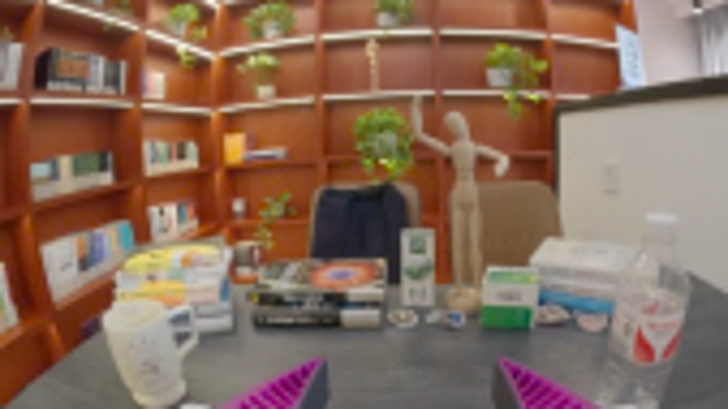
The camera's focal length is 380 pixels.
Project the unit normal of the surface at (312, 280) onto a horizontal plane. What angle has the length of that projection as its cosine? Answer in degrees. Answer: 86°
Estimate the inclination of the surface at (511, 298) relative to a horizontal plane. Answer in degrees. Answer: 83°
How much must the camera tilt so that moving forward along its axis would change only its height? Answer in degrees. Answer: 80°
